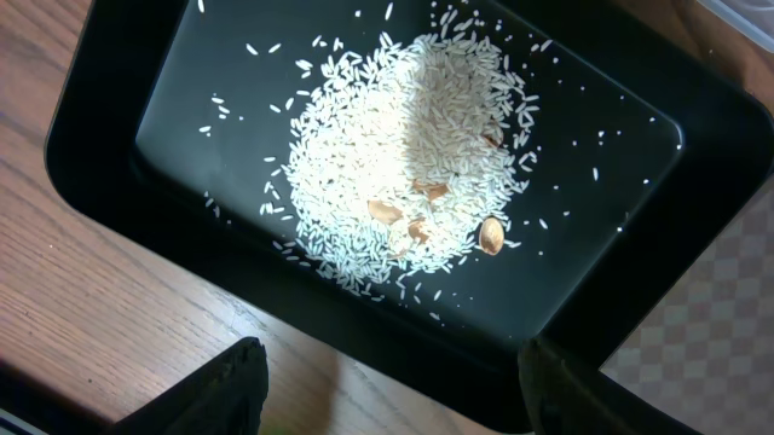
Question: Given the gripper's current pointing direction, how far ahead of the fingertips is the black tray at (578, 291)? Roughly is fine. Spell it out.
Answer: Eleven centimetres.

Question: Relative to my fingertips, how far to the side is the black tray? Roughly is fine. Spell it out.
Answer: Eleven centimetres right.

